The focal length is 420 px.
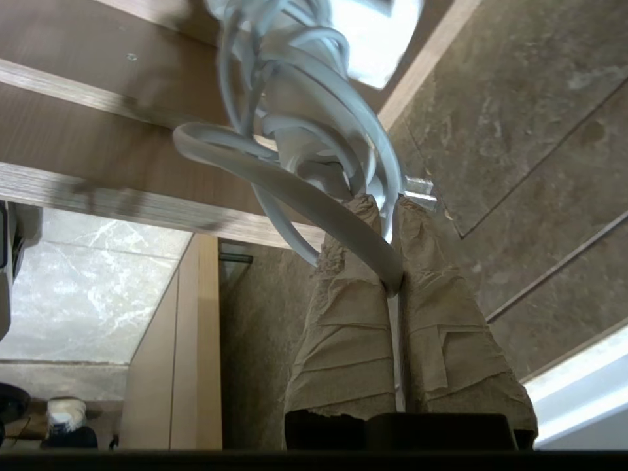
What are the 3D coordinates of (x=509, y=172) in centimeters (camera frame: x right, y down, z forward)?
(18.0, -5.8, 37.3)

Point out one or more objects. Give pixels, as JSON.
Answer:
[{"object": "dryer", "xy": [327, 39]}]

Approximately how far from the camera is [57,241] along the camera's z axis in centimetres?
98.4

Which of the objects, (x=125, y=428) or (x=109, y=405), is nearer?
(x=125, y=428)

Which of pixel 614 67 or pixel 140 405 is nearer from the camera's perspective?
pixel 614 67

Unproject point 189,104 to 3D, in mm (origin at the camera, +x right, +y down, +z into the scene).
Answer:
(-102, -108, 357)

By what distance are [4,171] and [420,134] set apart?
1.337ft

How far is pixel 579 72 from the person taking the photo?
0.326 m

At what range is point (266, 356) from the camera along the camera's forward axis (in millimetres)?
832

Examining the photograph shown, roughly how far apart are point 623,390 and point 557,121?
0.221m

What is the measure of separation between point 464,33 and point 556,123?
0.192 metres

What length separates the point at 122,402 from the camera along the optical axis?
158.8 cm

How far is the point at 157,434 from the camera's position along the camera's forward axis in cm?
90.9

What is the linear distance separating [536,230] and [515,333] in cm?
8.8

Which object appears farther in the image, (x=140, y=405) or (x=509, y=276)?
(x=140, y=405)

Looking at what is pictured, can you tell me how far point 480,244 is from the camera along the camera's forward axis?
38.9 centimetres

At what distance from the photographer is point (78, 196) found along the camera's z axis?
0.288 metres

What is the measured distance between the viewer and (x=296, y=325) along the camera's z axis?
73.9cm
